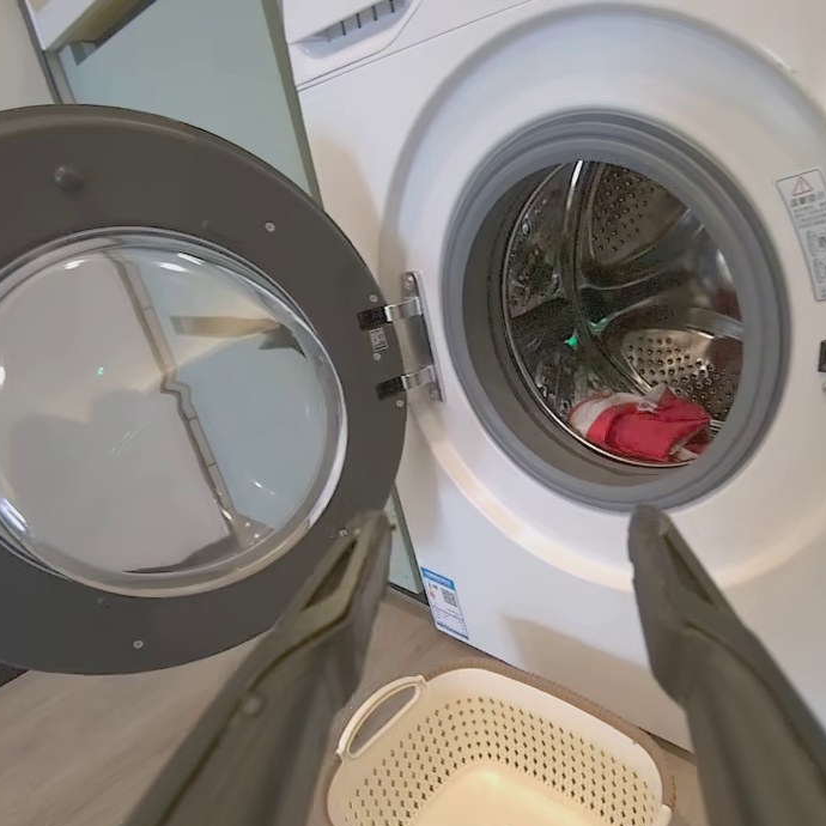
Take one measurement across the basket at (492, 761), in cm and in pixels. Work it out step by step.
True size ≈ 29.6 cm
Edges: (338, 761), (663, 761)
Size in the image = 663 − 338 = 325 px
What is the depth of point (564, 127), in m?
0.423
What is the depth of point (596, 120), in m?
0.408
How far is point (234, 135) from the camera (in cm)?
65.7
